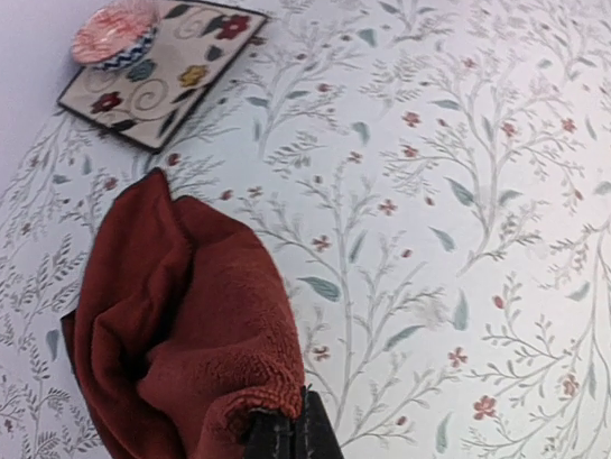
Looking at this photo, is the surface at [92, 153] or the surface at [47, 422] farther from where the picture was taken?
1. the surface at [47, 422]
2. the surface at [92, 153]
2
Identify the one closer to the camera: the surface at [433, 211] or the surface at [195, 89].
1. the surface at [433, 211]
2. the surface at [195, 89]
1
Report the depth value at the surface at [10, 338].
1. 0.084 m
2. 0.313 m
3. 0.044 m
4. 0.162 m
2
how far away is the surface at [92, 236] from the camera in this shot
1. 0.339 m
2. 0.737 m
1
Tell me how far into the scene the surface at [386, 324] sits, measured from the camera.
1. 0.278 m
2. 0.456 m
1
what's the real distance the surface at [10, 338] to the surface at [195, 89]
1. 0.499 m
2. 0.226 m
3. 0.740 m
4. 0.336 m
4
